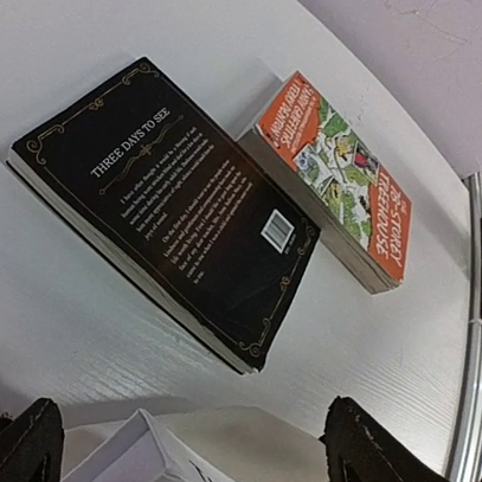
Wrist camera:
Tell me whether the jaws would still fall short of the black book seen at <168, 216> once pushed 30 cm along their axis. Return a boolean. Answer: false
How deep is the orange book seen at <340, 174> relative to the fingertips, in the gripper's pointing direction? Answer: 27.4 cm
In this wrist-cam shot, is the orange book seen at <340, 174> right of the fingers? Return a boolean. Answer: true
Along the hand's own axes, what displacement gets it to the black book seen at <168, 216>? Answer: left 2.1 cm, down 2.7 cm and forward 17.4 cm
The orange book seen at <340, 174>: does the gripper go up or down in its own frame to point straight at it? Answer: down
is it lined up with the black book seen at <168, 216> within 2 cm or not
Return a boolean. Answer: false
